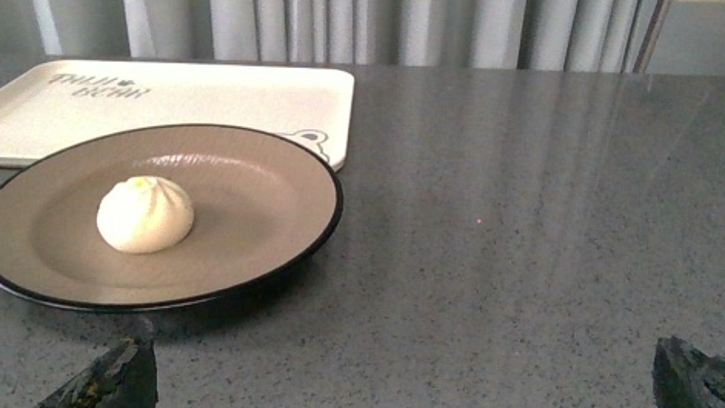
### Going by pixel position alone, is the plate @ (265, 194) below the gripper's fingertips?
No.

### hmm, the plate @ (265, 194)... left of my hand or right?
Left.

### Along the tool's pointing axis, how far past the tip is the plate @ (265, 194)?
12.1 inches.

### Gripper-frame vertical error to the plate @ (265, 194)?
Down by 5.3 inches.

